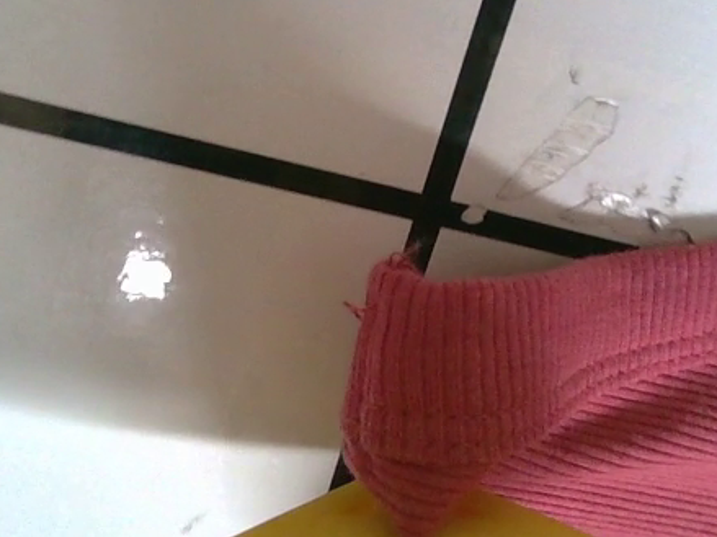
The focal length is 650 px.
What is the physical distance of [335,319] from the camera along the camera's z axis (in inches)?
3.65

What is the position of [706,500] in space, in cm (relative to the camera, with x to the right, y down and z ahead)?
(5.7, 3.8, 10.2)

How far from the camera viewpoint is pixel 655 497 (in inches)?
3.95

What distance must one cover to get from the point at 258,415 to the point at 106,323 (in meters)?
0.03

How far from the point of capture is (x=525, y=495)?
9.7 centimetres

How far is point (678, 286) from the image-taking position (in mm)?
86

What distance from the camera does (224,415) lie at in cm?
9.9

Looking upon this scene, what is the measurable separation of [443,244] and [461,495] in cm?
3.3

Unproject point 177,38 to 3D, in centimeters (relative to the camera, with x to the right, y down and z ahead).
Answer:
(-2.1, -2.7, 7.6)

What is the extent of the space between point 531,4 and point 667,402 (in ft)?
0.19

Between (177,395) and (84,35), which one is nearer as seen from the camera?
(84,35)

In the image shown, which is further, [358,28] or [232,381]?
[232,381]

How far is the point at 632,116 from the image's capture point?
8.1 centimetres

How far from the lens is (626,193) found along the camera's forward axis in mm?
86

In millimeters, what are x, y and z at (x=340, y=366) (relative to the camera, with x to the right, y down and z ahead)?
(-3, 15, 96)

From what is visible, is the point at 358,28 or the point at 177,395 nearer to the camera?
the point at 358,28

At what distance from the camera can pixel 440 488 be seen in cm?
7.6

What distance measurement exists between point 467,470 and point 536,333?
0.063 feet

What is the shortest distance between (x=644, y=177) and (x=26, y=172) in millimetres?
80

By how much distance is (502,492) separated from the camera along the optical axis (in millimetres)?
97
